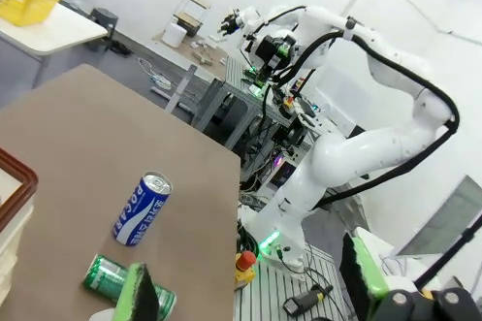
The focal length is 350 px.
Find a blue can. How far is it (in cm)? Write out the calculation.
Position in the image: (152, 190)
Opposite edges: (128, 201), (154, 216)
Apparent span = sqrt((154 - 128)^2 + (216 - 201)^2) = 30 px
Actual span ≈ 4.8 cm
Distance from the camera = focal length * actual span / apparent span = 350 * 4.8 / 30 = 56.0 cm
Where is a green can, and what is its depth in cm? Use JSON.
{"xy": [105, 277], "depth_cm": 44.2}
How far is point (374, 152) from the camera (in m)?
0.838
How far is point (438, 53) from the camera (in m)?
3.097
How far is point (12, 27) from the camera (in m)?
0.936
